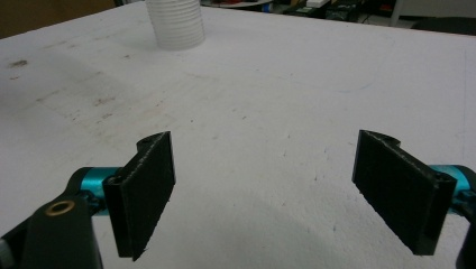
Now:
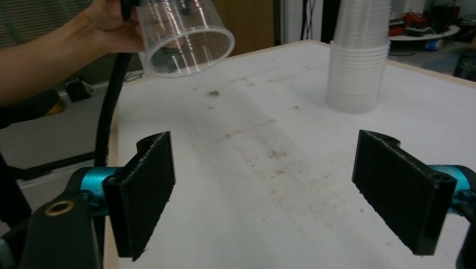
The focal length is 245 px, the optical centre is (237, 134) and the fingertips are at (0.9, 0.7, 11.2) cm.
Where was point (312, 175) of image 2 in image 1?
[143, 107]
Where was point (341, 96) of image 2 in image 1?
[169, 38]
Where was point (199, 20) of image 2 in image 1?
out of view
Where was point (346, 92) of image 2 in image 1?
[172, 34]
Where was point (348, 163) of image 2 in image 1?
[178, 87]
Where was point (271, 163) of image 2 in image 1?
[96, 110]
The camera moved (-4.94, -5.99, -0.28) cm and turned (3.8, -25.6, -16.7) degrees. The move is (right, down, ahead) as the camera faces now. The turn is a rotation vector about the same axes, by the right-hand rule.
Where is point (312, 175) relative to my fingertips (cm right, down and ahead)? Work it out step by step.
In image 1: (143, 107)
Lens distortion: small
With the camera's turn undone = (143, 107) rotated by (-3.8, 25.6, 16.7) degrees = (264, 116)
Disparity in y = 116 − 175 = -59 px
Pixels from centre = 116 − 134 = -18 px
Depth = (focal length × move down − pixels from centre × move ahead) / disparity = (245 × (-5.99) − (-18) × (-0.28)) / (-59) = (-1467.55 − 5.04) / (-59) = -1472.59 / (-59) = 25.0 cm
Right of the camera = (x − centre x) × depth / focal length = (312 − 237) × 25.0 / 245 = 7.7 cm
Down from the camera = (y − centre y) × depth / focal length = (175 − 134) × 25.0 / 245 = 4.2 cm
From the fingertips = (right, down, depth) − fingertips = (7.7, 4.2, 25.0) − (0.9, 0.7, 11.2) = (6.8, 3.5, 13.8) cm
Between the fingers? no
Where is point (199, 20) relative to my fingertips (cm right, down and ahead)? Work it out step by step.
In image 1: out of view, so can't triangulate
Depth by eye ≈ 16.6 cm
Right of the camera = (x − centre x) × depth / focal length = (199 − 237) × 16.6 / 245 = -2.6 cm
Down from the camera = (y − centre y) × depth / focal length = (20 − 134) × 16.6 / 245 = -7.7 cm
From the fingertips = (right, down, depth) − fingertips = (-2.6, -7.7, 16.6) − (0.9, 0.7, 11.2) = (-3.5, -8.4, 5.4) cm
Between the fingers? no
